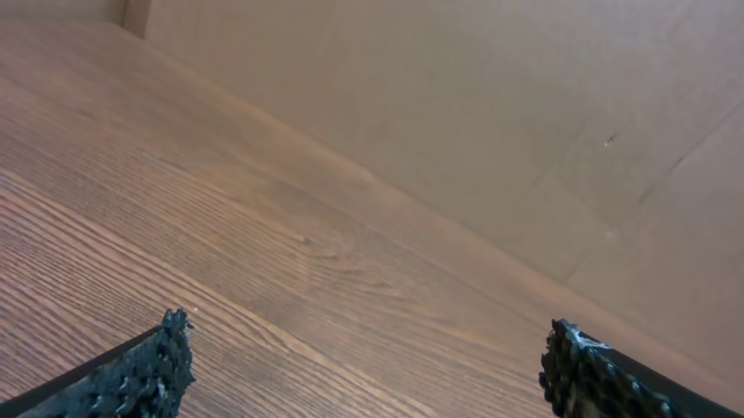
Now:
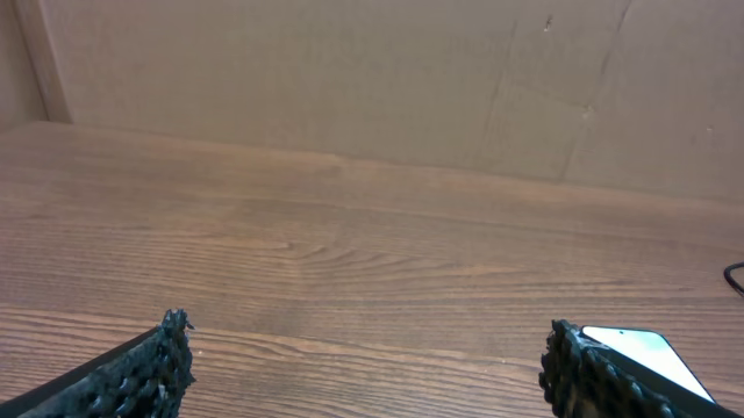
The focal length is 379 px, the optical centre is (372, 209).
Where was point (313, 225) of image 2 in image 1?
[332, 230]
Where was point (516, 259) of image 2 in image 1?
[504, 341]
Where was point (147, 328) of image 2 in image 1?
[153, 264]
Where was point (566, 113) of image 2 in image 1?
[593, 224]
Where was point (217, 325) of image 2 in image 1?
[219, 290]
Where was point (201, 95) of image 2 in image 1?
[274, 66]
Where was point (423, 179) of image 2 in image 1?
[442, 229]
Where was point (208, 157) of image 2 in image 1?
[256, 124]
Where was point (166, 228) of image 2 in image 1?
[199, 175]
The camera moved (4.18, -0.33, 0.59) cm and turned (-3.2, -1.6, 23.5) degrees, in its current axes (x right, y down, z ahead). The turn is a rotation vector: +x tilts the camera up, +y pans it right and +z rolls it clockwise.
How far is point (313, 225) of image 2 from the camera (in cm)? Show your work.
In image 1: (332, 230)
Lens distortion: small
Corrected for the turn = (332, 230) rotated by (3.2, 1.6, -23.5) degrees = (350, 221)
Disparity in x = 350 − 313 = 37 px
Pixels from centre = 350 − 372 = -22 px
Depth = (focal length × move right − pixels from centre × move ahead) / disparity = (379 × 4.18 − (-22) × 0.59) / 37 = (1584.22 − (-12.98)) / 37 = 1597.2 / 37 = 43.2 cm
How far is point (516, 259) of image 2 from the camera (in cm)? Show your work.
In image 1: (504, 341)
Lens distortion: small
Corrected for the turn = (504, 341) rotated by (3.2, 1.6, -23.5) degrees = (551, 255)
Disparity in x = 551 − 516 = 35 px
Pixels from centre = 551 − 372 = 179 px
Depth = (focal length × move right − pixels from centre × move ahead) / disparity = (379 × 4.18 − 179 × 0.59) / 35 = (1584.22 − 105.61) / 35 = 1478.61 / 35 = 42.2 cm
